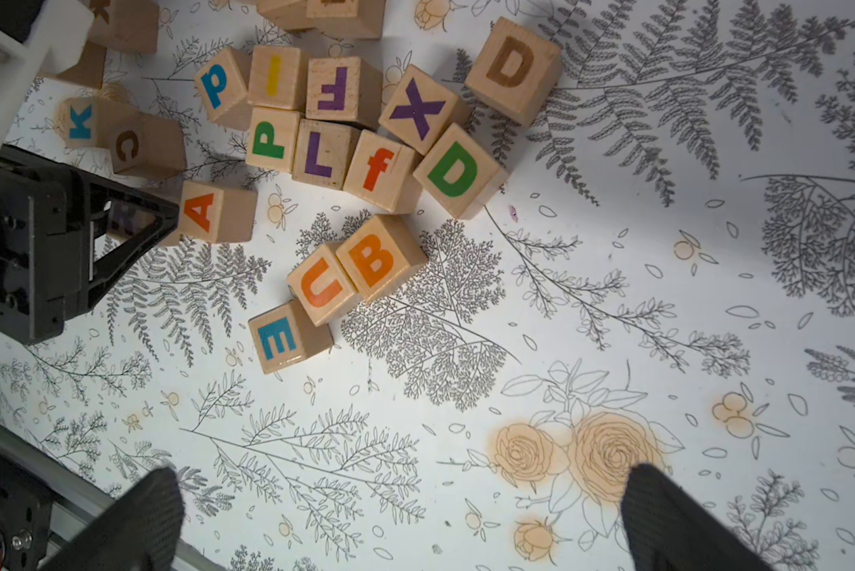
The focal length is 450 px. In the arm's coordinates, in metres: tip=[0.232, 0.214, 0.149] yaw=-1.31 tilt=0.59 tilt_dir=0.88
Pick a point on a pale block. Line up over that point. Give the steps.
Pale block: pixel (383, 255)
Spot straight below the gripper: (502, 344)
Offset right in the image ≈ -0.050 m
Offset up in the image ≈ 0.041 m
Image right, in the arm's axes = (cos(yaw), sin(yaw)) = (cos(-1.31), sin(-1.31)) = (0.258, -0.966)
Image up, in the arm's axes = (-sin(yaw), cos(yaw)) = (0.966, 0.258)
Move = offset right · image right + offset up · image up = -0.050 · (0.258, -0.966) + 0.041 · (0.966, 0.258) = (0.027, 0.059) m
Goal = tip + move = (0.232, 0.214) + (0.027, 0.059) = (0.259, 0.273) m
Distance to move = √(0.027² + 0.059²) = 0.065 m
Lined up already (within 0.02 m)? 0.065 ≥ 0.02, so no
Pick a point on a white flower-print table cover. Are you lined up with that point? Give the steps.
White flower-print table cover: pixel (735, 292)
Spot straight below the gripper: (502, 344)
Offset right in the image ≈ 0.097 m
Offset up in the image ≈ 0.029 m
Image right, in the arm's axes = (cos(yaw), sin(yaw)) = (cos(-1.31), sin(-1.31)) = (0.258, -0.966)
Image up, in the arm's axes = (-sin(yaw), cos(yaw)) = (0.966, 0.258)
Move = offset right · image right + offset up · image up = 0.097 · (0.258, -0.966) + 0.029 · (0.966, 0.258) = (0.053, -0.086) m
Goal = tip + move = (0.232, 0.214) + (0.053, -0.086) = (0.285, 0.128) m
Distance to move = √(0.053² + (-0.086)²) = 0.101 m
Lined up (within 0.02 m)? 0.101 ≥ 0.02, so no
